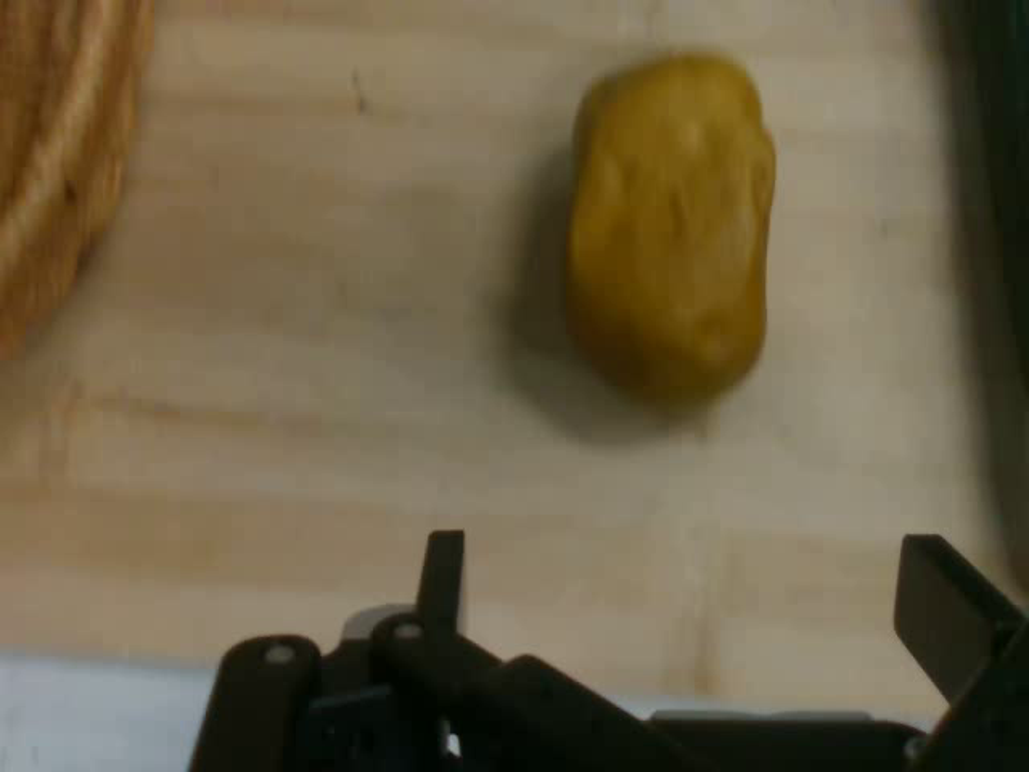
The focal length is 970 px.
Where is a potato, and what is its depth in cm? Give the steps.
Location: (672, 143)
Edges: (659, 402), (681, 57)
Size in the image = √((681 - 659)² + (402 - 57)²) = 346 px
Physical size ≈ 8.8 cm
Distance = focal length × physical size / size in the image = 970 × 8.8 / 346 = 24.7 cm
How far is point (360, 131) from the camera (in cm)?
29.1
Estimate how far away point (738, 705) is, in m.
0.27
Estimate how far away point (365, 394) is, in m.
0.28
